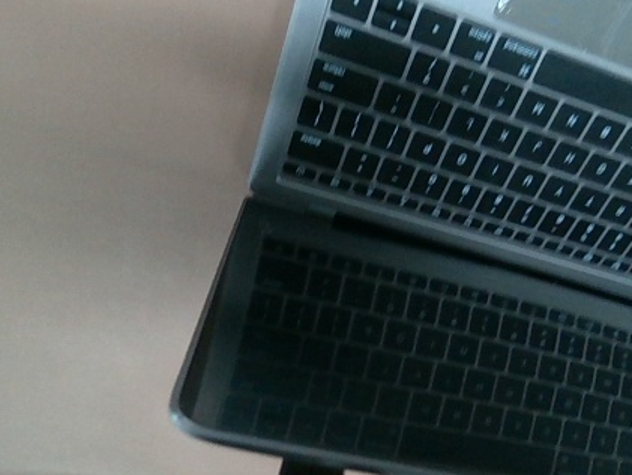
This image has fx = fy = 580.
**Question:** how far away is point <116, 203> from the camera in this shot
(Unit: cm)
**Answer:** 32.1

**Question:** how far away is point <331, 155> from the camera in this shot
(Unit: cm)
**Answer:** 29.5

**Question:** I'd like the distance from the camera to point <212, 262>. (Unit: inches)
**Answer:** 13.4

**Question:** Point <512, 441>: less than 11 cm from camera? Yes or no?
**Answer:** no

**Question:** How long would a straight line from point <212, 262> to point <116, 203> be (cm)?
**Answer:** 6.1

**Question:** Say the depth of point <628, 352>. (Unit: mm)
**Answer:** 295

